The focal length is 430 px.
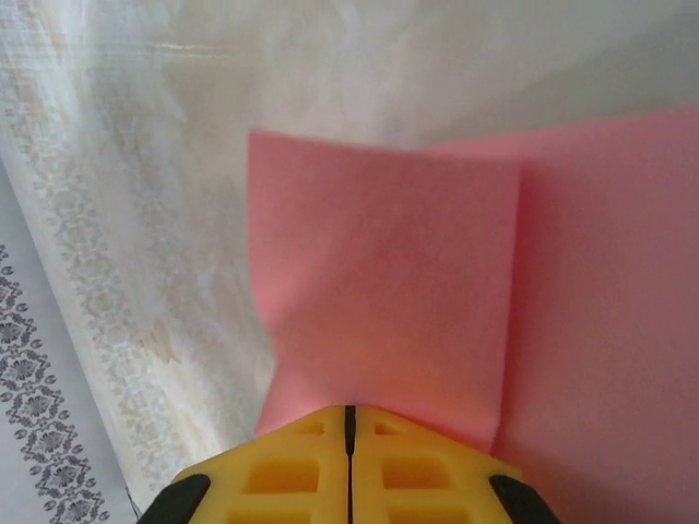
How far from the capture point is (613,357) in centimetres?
5.8

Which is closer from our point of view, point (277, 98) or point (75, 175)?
point (277, 98)

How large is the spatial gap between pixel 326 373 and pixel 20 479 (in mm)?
771

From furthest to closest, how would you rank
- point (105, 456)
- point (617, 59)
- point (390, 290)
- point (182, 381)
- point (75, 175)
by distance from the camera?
point (105, 456)
point (75, 175)
point (182, 381)
point (390, 290)
point (617, 59)

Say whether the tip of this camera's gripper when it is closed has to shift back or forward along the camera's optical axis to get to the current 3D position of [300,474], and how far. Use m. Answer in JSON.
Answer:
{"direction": "back", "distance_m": 0.021}

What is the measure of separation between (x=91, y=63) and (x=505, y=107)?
200 millimetres

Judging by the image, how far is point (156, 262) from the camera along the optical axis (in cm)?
20.2

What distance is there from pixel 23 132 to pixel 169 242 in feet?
1.084

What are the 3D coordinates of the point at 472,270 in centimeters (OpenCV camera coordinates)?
(1.9, 0.1, 6.6)

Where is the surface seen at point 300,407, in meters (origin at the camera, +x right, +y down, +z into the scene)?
(-0.012, 0.034, 0.103)

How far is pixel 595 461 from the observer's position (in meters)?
0.065

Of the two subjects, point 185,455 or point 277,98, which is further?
point 185,455

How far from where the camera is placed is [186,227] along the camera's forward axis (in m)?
0.161

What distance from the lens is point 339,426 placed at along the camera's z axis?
0.080 meters

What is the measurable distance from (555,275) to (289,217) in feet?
0.166

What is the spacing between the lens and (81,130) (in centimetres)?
23.6

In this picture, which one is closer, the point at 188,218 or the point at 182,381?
the point at 188,218

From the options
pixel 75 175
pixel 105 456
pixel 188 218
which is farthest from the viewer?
pixel 105 456

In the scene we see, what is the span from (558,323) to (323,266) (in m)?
0.043

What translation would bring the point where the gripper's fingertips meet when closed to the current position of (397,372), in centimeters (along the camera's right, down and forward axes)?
(0.8, -1.5, -1.2)

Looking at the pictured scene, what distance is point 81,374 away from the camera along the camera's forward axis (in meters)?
0.679

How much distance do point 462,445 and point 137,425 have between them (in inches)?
16.52

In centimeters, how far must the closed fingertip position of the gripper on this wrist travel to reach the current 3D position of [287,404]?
2.1

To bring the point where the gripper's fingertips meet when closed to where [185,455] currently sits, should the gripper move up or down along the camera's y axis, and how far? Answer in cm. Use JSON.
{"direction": "down", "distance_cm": 9.1}

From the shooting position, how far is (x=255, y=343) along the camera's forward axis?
0.146 metres

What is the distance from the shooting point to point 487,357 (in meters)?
0.069

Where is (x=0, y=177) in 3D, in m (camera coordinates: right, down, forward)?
(-0.529, -0.136, 0.644)
